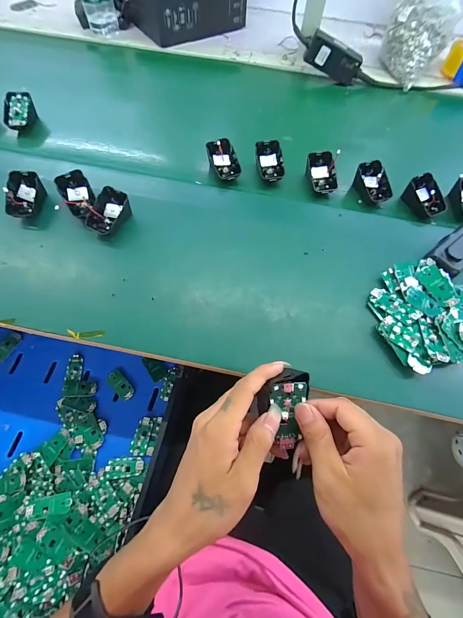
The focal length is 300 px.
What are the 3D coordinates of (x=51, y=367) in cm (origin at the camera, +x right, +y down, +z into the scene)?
(-36.0, 11.6, 59.1)

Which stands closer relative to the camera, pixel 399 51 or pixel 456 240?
pixel 456 240

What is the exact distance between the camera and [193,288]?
428mm

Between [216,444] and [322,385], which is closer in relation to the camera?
[216,444]

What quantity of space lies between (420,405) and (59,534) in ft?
1.804

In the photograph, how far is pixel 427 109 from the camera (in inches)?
29.00

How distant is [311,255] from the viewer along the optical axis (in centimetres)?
44.8

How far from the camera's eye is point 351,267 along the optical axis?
0.436 metres

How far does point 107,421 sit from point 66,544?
7.15 inches

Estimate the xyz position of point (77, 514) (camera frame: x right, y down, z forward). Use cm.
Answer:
(-24.5, 32.6, 47.0)

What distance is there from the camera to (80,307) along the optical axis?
405mm

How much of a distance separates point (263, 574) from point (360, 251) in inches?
18.15

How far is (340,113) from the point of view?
0.717 metres

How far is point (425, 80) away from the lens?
666mm

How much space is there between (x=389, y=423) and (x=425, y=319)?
81.9 centimetres

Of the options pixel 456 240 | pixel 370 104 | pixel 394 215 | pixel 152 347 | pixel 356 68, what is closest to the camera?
pixel 152 347

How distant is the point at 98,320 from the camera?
1.315 ft

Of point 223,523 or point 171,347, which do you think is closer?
point 223,523

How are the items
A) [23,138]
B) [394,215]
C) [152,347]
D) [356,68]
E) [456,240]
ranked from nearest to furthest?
[152,347] → [456,240] → [394,215] → [23,138] → [356,68]

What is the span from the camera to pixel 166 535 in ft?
0.706

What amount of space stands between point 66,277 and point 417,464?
1198mm

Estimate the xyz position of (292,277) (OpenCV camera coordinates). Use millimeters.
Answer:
(90, -46, 433)

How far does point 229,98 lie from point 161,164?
18.04 inches
